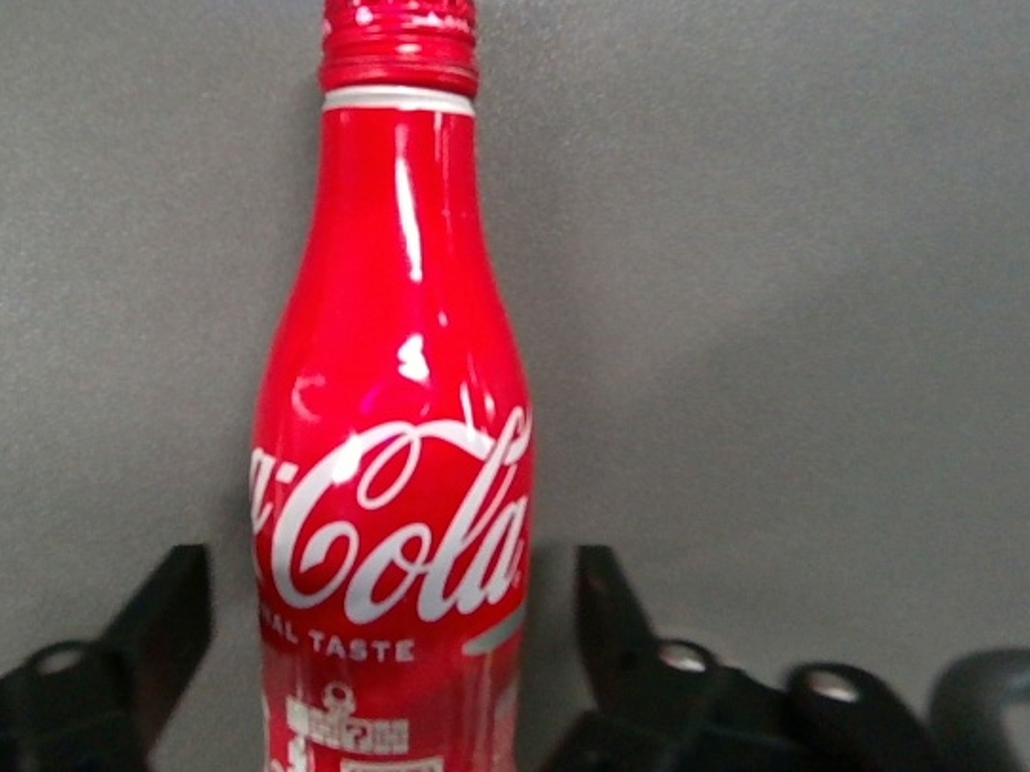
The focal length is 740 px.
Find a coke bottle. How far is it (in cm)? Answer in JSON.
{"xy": [394, 430], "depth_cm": 11.7}
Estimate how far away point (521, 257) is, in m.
0.16
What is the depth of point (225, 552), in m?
0.16
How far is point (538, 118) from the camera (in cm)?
15.8
